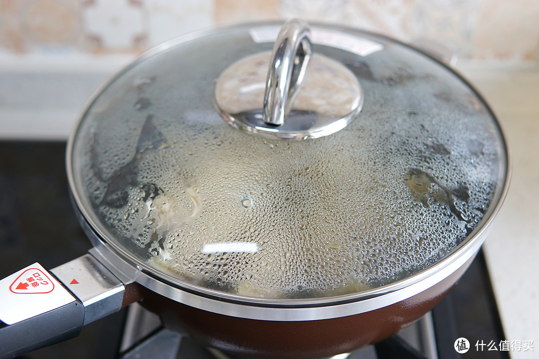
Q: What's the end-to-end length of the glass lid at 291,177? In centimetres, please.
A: 26.2cm
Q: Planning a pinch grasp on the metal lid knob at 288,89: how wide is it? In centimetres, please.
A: 9.1cm
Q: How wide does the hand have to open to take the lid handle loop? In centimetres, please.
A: 2.1cm
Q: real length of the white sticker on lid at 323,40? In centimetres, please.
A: 10.0cm
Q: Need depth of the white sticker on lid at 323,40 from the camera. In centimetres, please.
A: 53.4cm
